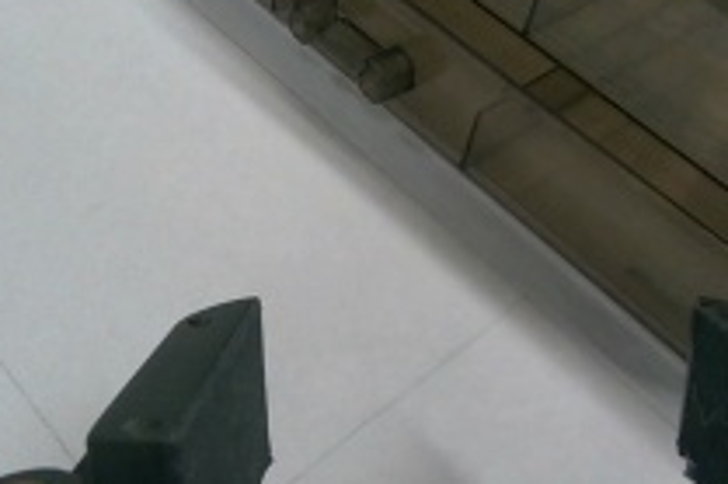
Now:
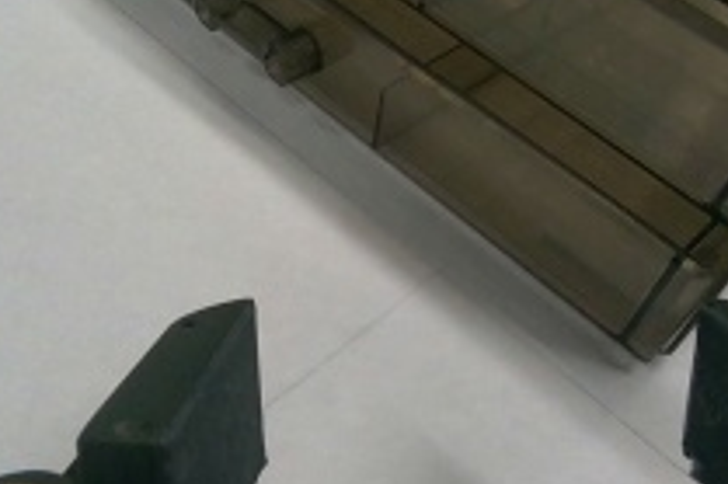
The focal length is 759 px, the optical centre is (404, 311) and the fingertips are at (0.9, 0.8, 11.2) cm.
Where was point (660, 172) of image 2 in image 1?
out of view
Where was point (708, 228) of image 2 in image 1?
out of view
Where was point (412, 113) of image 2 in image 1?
[503, 134]
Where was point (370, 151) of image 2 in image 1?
[457, 172]
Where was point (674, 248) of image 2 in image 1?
out of view
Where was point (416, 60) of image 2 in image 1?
[513, 82]
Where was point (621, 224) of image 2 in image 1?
[722, 259]
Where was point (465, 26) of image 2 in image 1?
[567, 52]
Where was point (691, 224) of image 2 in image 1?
out of view
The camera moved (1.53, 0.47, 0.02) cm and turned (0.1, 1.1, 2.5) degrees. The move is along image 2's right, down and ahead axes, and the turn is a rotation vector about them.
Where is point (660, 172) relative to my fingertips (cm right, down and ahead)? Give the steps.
Same point in image 1: out of view, so can't triangulate
Estimated depth ≈ 13.5 cm
Right of the camera = (x - centre x) × depth / focal length = (660 - 404) × 13.5 / 759 = 4.6 cm
Down from the camera = (y - centre y) × depth / focal length = (172 - 311) × 13.5 / 759 = -2.5 cm
From the fingertips = (right, down, depth) - fingertips = (4.6, -2.5, 13.5) - (0.9, 0.8, 11.2) = (3.7, -3.3, 2.3) cm
Between the fingers? no
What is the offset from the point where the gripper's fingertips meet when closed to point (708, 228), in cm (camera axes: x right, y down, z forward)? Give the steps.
Same point in image 1: out of view, so can't triangulate
Estimated depth ≈ 13.4 cm
Right of the camera = (x - centre x) × depth / focal length = (708 - 404) × 13.4 / 759 = 5.4 cm
Down from the camera = (y - centre y) × depth / focal length = (228 - 311) × 13.4 / 759 = -1.5 cm
From the fingertips = (right, down, depth) - fingertips = (5.4, -1.5, 13.4) - (0.9, 0.8, 11.2) = (4.5, -2.3, 2.2) cm
Between the fingers? no
